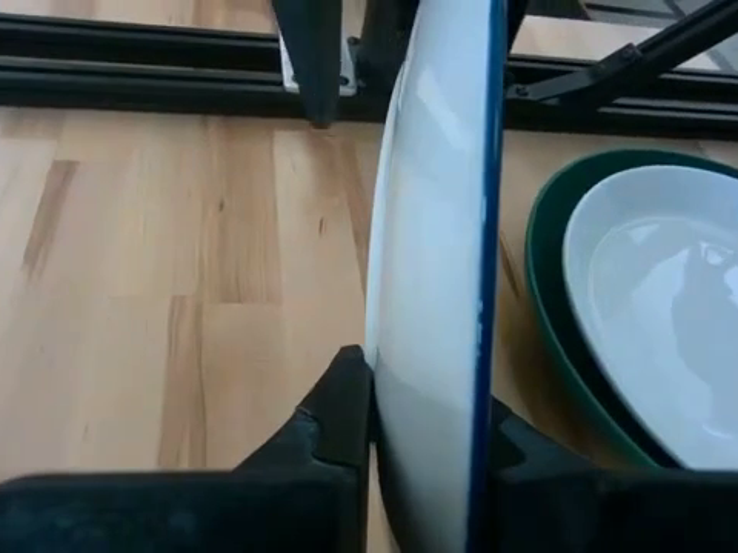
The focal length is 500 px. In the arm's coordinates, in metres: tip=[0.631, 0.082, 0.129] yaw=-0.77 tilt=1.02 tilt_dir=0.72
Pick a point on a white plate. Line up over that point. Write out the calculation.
White plate: pixel (697, 258)
Going straight down, the gripper lands at: (390, 367)
Offset right in the image: about 0.221 m
Offset up in the image: about 0.144 m
Image right, in the arm's axes = (cos(yaw), sin(yaw)) = (cos(-0.77), sin(-0.77)) = (0.718, -0.696)
Image up, in the arm's axes = (-sin(yaw), cos(yaw)) = (0.696, 0.718)
Move = offset right * image right + offset up * image up = 0.221 * (0.718, -0.696) + 0.144 * (0.696, 0.718) = (0.259, -0.050) m
New position = tip + move = (0.631, 0.082) + (0.259, -0.050) = (0.890, 0.032) m
Distance to move = sqrt(0.259^2 + (-0.050)^2) = 0.264 m
Already lined up (within 0.02 m)? 0.264 >= 0.02, so no
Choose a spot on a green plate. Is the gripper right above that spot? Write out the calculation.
Green plate: pixel (560, 197)
Going straight down, the gripper lands at: (390, 367)
Offset right in the image: about 0.123 m
Offset up in the image: about 0.159 m
Image right, in the arm's axes = (cos(yaw), sin(yaw)) = (cos(-0.77), sin(-0.77)) = (0.718, -0.696)
Image up, in the arm's axes = (-sin(yaw), cos(yaw)) = (0.696, 0.718)
Move = offset right * image right + offset up * image up = 0.123 * (0.718, -0.696) + 0.159 * (0.696, 0.718) = (0.199, 0.029) m
New position = tip + move = (0.631, 0.082) + (0.199, 0.029) = (0.830, 0.111) m
Distance to move = sqrt(0.199^2 + 0.029^2) = 0.201 m
Lined up (within 0.02 m)? 0.201 >= 0.02, so no
